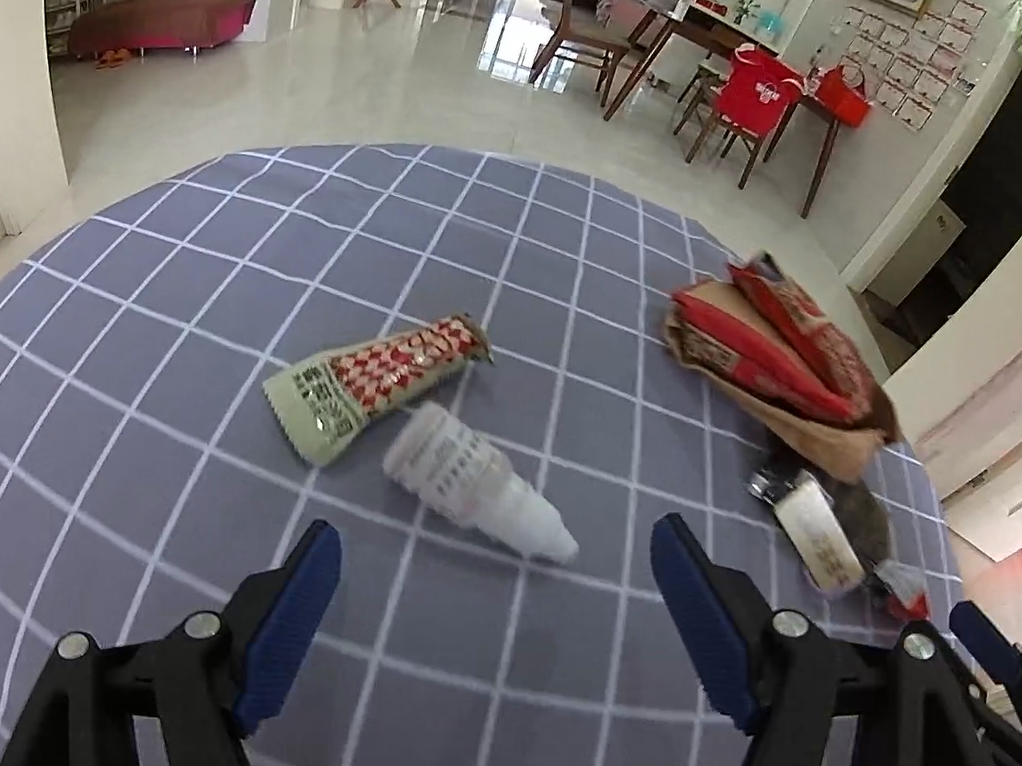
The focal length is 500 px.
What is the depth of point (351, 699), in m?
0.103
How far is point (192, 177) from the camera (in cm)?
19.3
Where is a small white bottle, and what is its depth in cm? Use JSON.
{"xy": [473, 498], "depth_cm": 12.7}
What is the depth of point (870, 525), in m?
0.159
